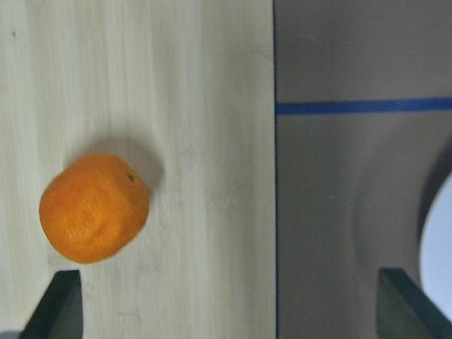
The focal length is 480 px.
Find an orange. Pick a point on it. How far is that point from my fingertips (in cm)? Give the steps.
Where the fingertips would meet: pixel (225, 281), depth ≈ 16.0 cm
Orange: pixel (95, 206), depth ≈ 31.9 cm
Ahead = object depth - fingertip depth = 31.9 - 16.0 = 15.9 cm
Right of the fingertips ≈ -7.3 cm
Down from the fingertips ≈ 0.7 cm
Distance = √(ahead² + right² + down²) = √(15.9² + (-7.3)² + 0.7²) = 17.5 cm
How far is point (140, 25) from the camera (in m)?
0.360
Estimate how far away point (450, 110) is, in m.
0.379
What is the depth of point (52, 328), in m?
0.116
